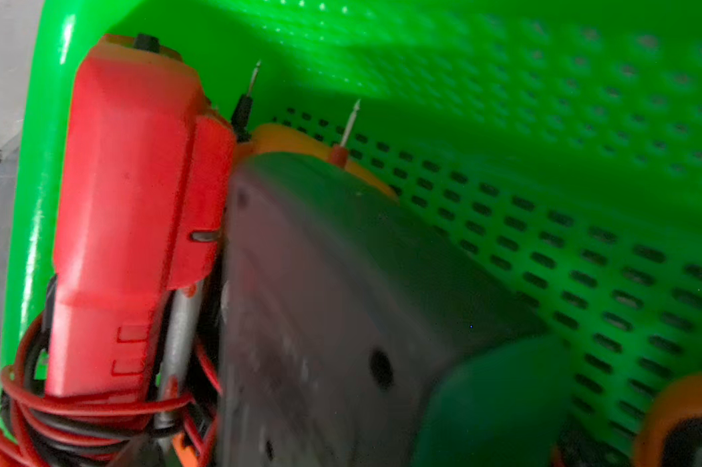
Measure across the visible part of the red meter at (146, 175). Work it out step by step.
True span ≈ 11.6 cm
Endpoints: (117, 399), (162, 53)
Span in the image = √((162 - 117)² + (399 - 53)²) = 349 px
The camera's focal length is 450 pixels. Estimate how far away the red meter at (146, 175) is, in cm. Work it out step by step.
Depth = focal length × true span / span in the image = 450 × 11.6 / 349 = 15.0 cm
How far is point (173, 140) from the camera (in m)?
0.14
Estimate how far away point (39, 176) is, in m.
0.19
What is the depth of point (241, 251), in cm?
10.5
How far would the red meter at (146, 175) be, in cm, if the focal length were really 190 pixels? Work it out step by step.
Depth = focal length × true span / span in the image = 190 × 11.6 / 349 = 6.3 cm
